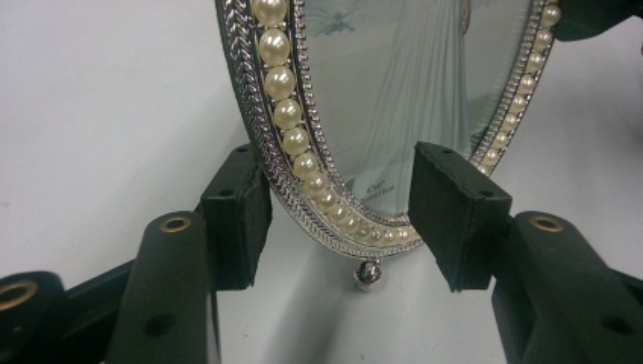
Operator: Tell which is farther away: the point at (507, 99) or the point at (32, 17).
Robot: The point at (32, 17).
Operator: From the point at (99, 247), how far is the point at (399, 301)? Round it.
Robot: ~0.12 m.
Operator: Looking at this photo, what's the depth of the point at (317, 216)? Round it.
Robot: ~0.09 m.
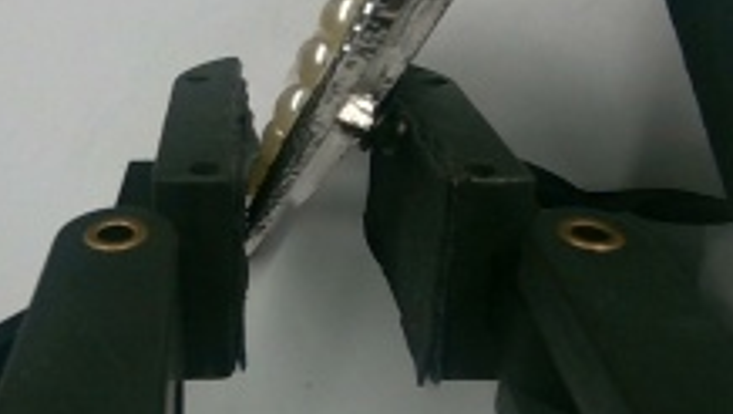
Operator: Tell which is farther away: the point at (38, 52) or the point at (351, 8).
Robot: The point at (38, 52).
Operator: From the point at (395, 385), how far is the point at (5, 223)? Round it.
Robot: ~0.10 m.
Operator: Looking at this photo, what's the depth of the point at (428, 207)? Round it.
Robot: ~0.09 m.
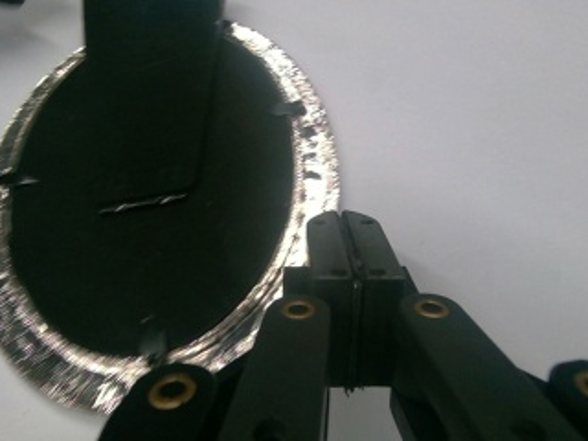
Operator: Tell which is farther away: the point at (43, 146) or the point at (210, 203).
Robot: The point at (43, 146).
Operator: From the point at (351, 353), how far is the point at (465, 285)? Round it.
Robot: ~0.06 m.
Operator: Looking at this photo, what's the depth of the point at (436, 140)? Round it.
Robot: ~0.15 m.
